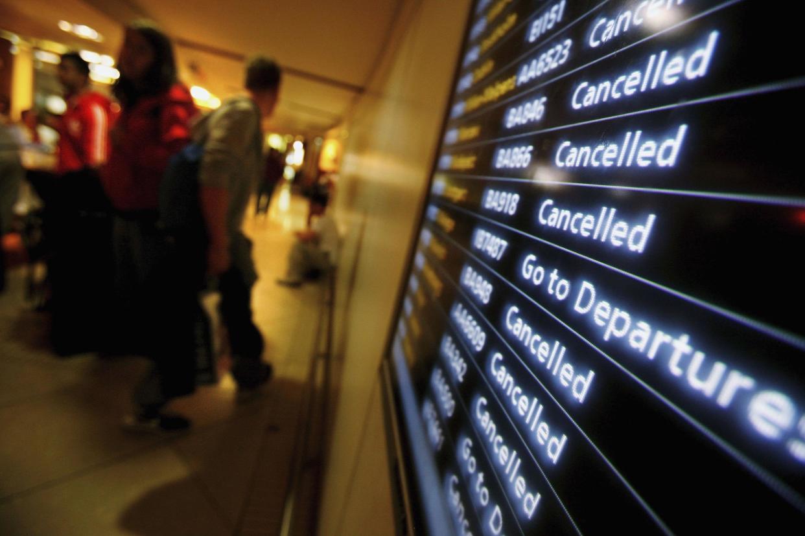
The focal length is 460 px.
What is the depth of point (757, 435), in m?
0.55
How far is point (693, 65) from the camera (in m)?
0.64
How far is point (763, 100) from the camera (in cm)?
58.0
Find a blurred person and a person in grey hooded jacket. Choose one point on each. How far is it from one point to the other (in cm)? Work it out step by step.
Blurred person: at (137, 213), depth ~ 205.9 cm
Person in grey hooded jacket: at (229, 210), depth ~ 208.3 cm
Difference across the image ~ 40.8 cm
Depth difference = 208.3 - 205.9 = 2.4 cm
Distance = sqrt(difference across the image**2 + depth difference**2) = sqrt(40.8**2 + 2.4**2) = 40.9 cm
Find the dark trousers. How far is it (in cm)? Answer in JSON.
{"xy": [195, 326], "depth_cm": 214.6}
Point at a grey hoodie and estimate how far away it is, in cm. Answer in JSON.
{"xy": [233, 167], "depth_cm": 193.1}
